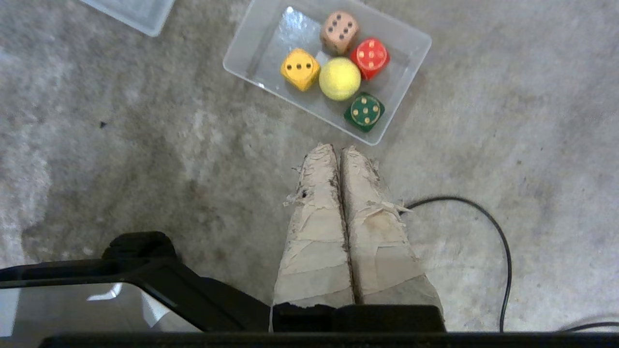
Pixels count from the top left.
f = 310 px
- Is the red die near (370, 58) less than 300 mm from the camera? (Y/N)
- N
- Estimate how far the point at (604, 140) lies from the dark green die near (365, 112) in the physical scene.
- The distance is about 410 mm.
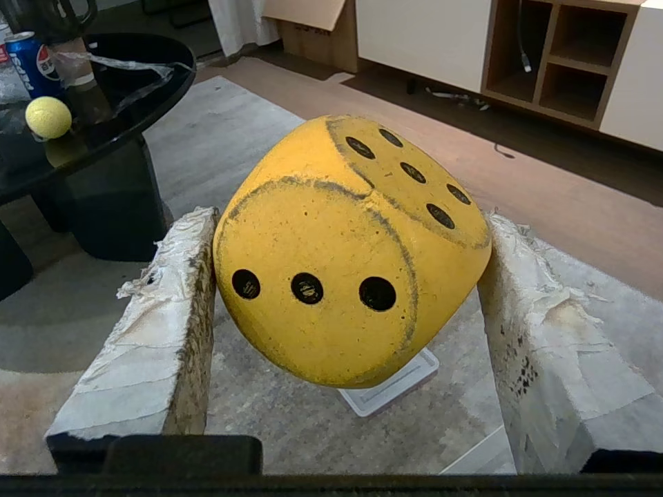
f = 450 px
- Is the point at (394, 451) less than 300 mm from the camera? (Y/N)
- N
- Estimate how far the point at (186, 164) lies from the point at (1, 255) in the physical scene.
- The distance is about 622 mm.
